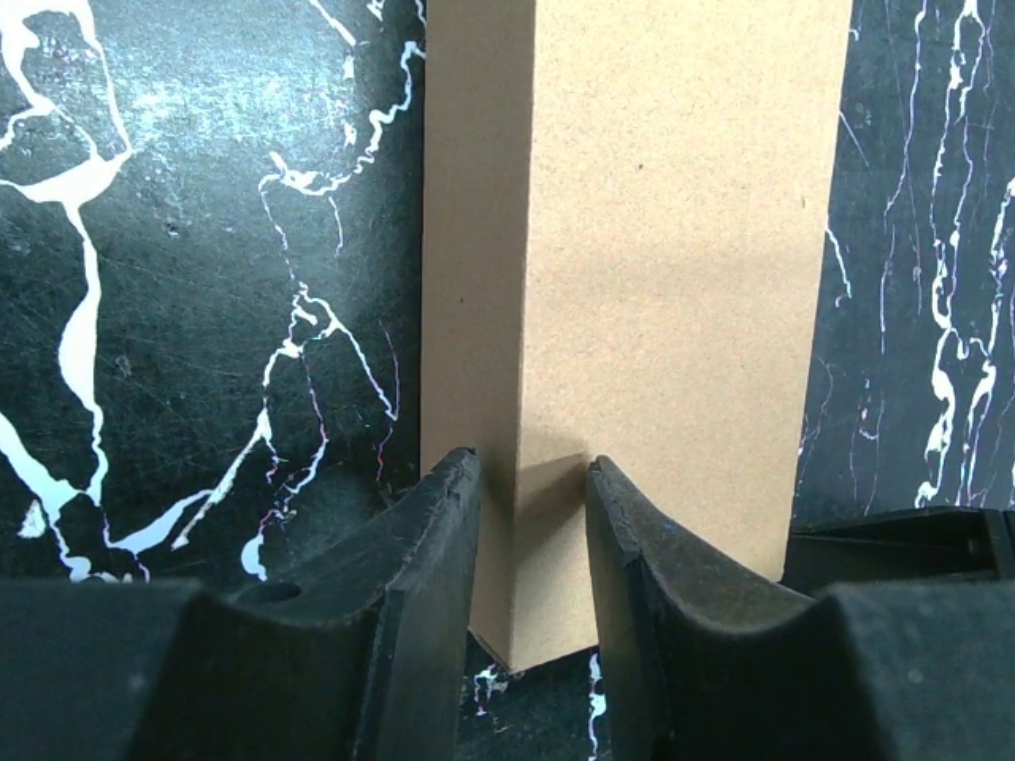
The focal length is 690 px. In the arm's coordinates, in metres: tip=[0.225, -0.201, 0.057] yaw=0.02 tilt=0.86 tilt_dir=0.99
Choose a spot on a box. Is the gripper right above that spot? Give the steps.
Box: pixel (633, 114)
Going straight down, the gripper lands at: (528, 468)
Offset right in the image ≈ 0.018 m
Offset up in the image ≈ 0.073 m
Image right, in the arm's axes = (cos(yaw), sin(yaw)) = (cos(0.02), sin(0.02)) = (1.000, 0.020)
Image up, in the arm's axes = (-sin(yaw), cos(yaw)) = (-0.020, 1.000)
Move = offset right × image right + offset up × image up = 0.018 × (1.000, 0.020) + 0.073 × (-0.020, 1.000) = (0.017, 0.073) m
New position = tip + move = (0.225, -0.201) + (0.017, 0.073) = (0.242, -0.128) m
Length of the move = √(0.017² + 0.073²) = 0.075 m
Lined up (within 0.02 m)? 0.075 ≥ 0.02, so no
